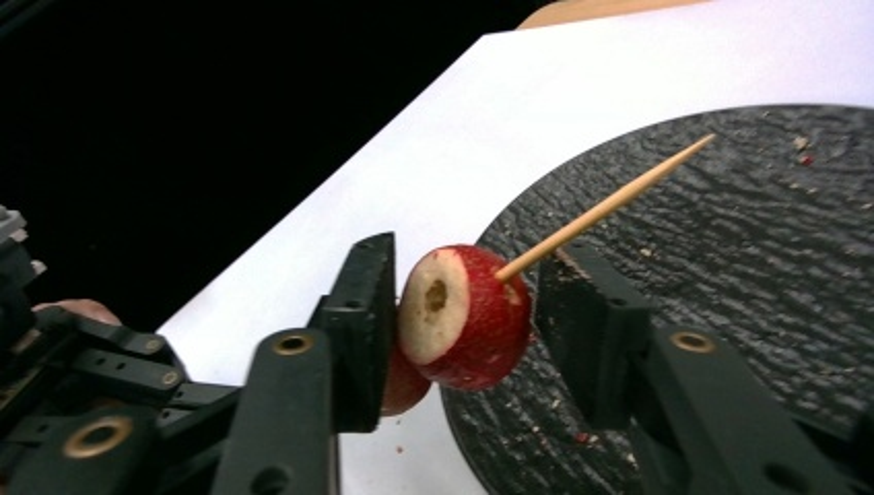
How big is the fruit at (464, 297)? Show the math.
True size ≈ 2.9 cm
Opposite edges: (464, 246), (464, 388)
Size in pixels = 388 - 246 = 142 px
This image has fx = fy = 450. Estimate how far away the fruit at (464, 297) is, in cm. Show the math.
Depth = focal length * true size / size in pixels = 450 * 2.9 / 142 = 9.2 cm
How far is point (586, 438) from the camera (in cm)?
15.8
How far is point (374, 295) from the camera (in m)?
0.08
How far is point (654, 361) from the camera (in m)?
0.07
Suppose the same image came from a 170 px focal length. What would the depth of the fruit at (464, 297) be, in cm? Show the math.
Depth = focal length * true size / size in pixels = 170 * 2.9 / 142 = 3.5 cm
